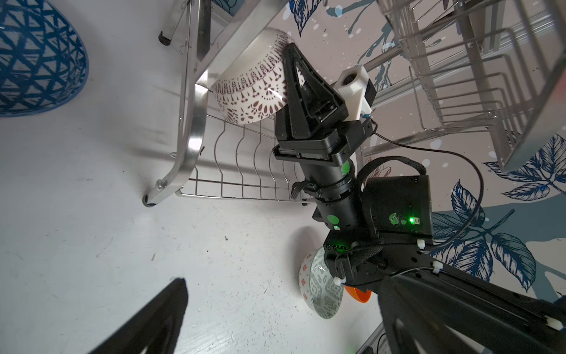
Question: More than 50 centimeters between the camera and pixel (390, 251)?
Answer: Nope.

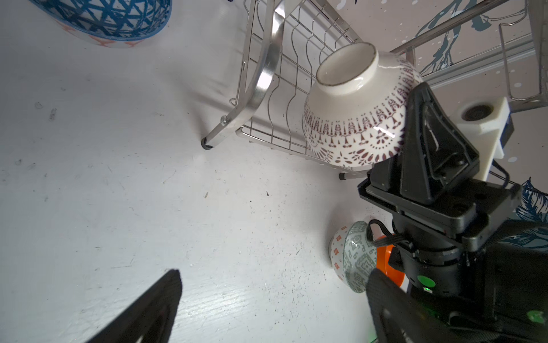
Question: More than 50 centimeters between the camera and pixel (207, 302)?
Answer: Nope.

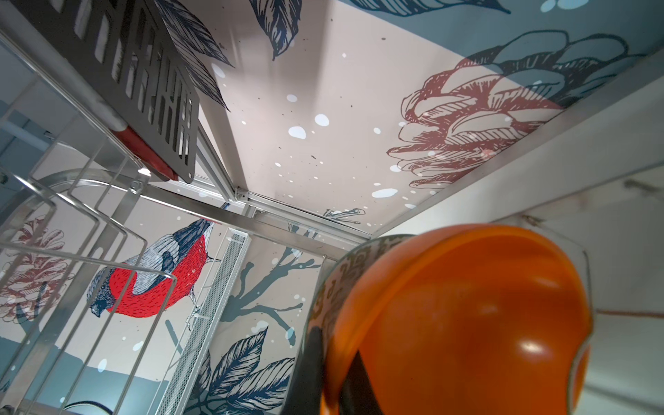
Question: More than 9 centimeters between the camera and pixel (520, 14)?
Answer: Yep.

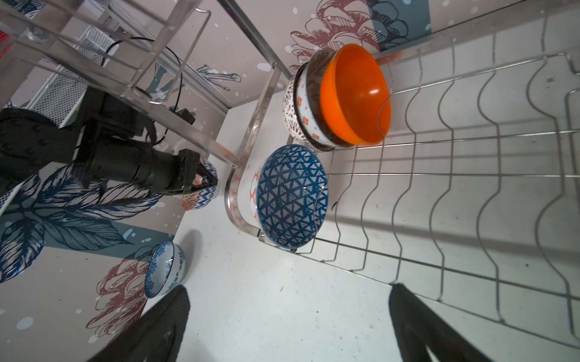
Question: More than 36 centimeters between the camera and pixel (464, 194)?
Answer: Nope.

